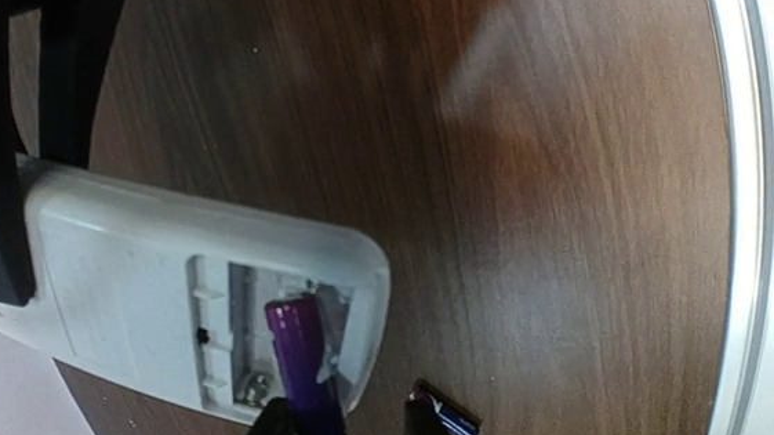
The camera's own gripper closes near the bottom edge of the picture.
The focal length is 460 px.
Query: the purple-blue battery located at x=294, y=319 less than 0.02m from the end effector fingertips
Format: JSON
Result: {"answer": false}
